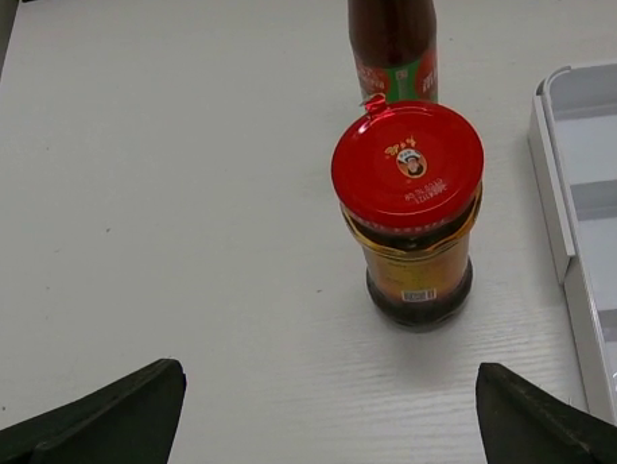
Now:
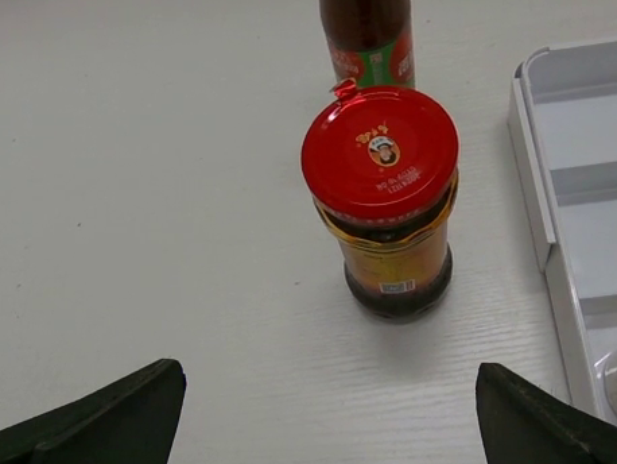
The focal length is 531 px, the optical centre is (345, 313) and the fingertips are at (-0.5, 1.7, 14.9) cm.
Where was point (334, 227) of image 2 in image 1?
[360, 235]
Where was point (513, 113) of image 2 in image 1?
[534, 129]
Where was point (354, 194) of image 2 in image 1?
[382, 204]
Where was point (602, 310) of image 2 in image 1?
out of view
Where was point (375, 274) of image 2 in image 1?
[398, 282]
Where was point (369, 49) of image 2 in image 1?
[395, 65]
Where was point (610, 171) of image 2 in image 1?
out of view
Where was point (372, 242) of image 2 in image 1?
[397, 250]
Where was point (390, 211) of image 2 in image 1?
[416, 220]
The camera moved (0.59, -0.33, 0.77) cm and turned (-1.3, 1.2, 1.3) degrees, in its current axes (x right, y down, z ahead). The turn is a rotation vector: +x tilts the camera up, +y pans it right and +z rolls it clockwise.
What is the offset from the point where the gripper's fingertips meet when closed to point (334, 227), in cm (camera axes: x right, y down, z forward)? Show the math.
Match in image 1: (360, 235)
Lens distortion: small
Corrected for the turn = (360, 235) rotated by (1.3, -1.2, -1.3) degrees = (347, 222)
Shift in x = 347 − 334 = 13 px
Pixels from centre = 347 − 345 = 2 px
Depth = (focal length × move right − pixels from centre × move ahead) / shift = (531 × 0.59 − 2 × 0.77) / 13 = (313.29 − 1.54) / 13 = 311.75 / 13 = 24.0 cm
Right of the camera = (x − centre x) × depth / focal length = (334 − 345) × 24.0 / 531 = -0.5 cm
Down from the camera = (y − centre y) × depth / focal length = (227 − 313) × 24.0 / 531 = -3.9 cm
From the fingertips = (right, down, depth) − fingertips = (-0.5, -3.9, 24.0) − (-0.5, 1.7, 14.9) = (0.0, -5.6, 9.1) cm
Would the fingertips close on that exact spot? no
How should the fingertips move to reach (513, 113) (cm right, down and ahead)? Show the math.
Match in image 1: (534, 129)
Lens distortion: small
Corrected for the turn = (534, 129) rotated by (1.3, -1.2, -1.3) degrees = (519, 113)
Shift in x = 519 − 513 = 6 px, too small to triangulate
Depth by eye ≈ 33.7 cm
Right of the camera ≈ 10.8 cm
Down from the camera ≈ -12.8 cm
From the fingertips = (right, down, depth) − fingertips = (10.8, -12.8, 33.7) − (-0.5, 1.7, 14.9) = (11.3, -14.5, 18.8) cm
Would the fingertips close on that exact spot? no
